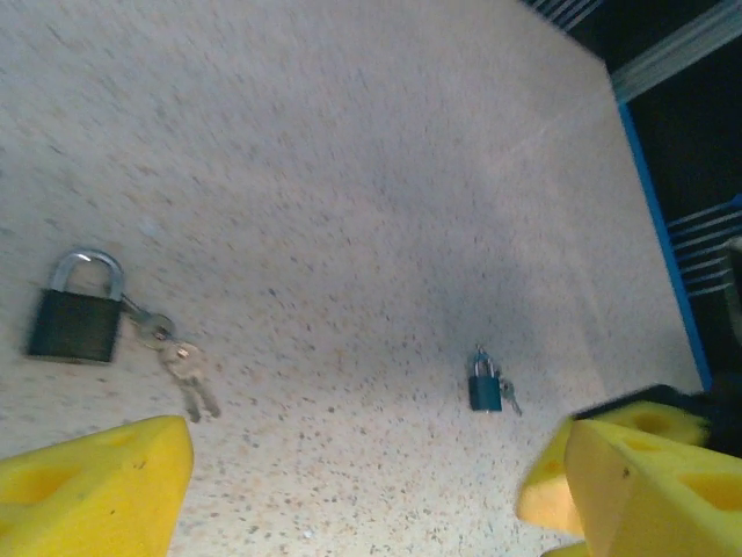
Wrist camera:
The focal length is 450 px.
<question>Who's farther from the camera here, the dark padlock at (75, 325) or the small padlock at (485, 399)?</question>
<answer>the small padlock</answer>
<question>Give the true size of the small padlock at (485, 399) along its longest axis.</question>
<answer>approx. 48 mm</answer>
